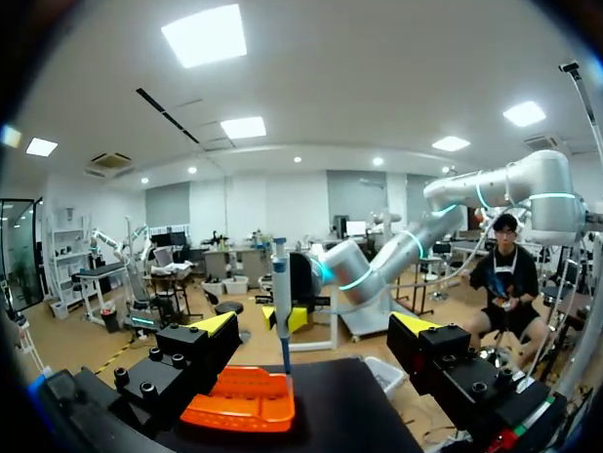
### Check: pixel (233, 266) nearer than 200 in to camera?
Yes

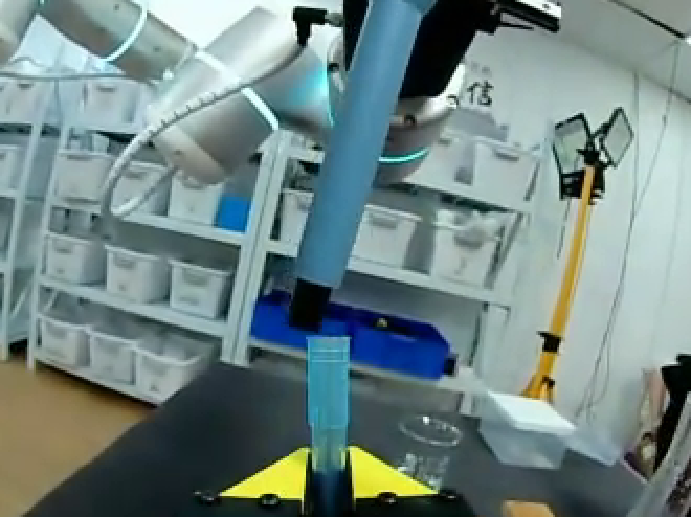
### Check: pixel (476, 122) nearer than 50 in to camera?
No

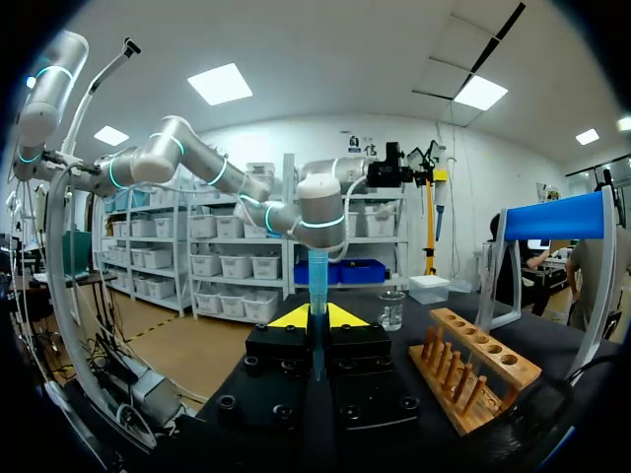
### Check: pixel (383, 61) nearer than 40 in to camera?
No

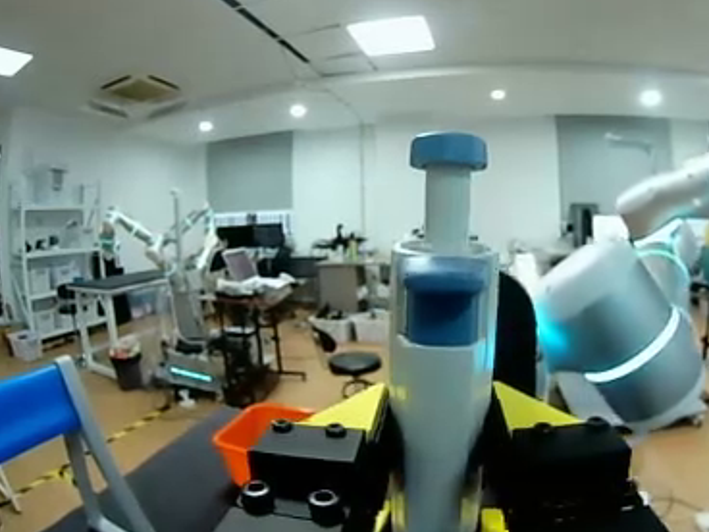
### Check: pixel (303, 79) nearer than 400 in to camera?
Yes

